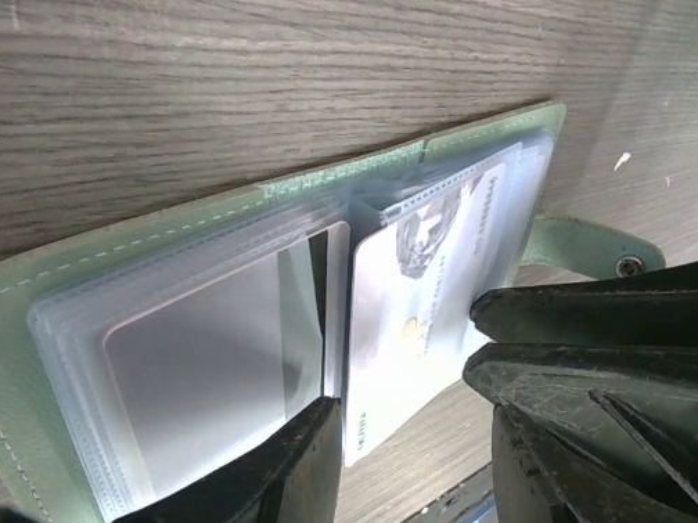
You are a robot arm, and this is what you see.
In the gripper's forward direction, the gap from the tips to the white credit card measures 3.1 centimetres.
Seen from the wrist camera, the white credit card is offset from the fingertips by 0.3 centimetres to the right.
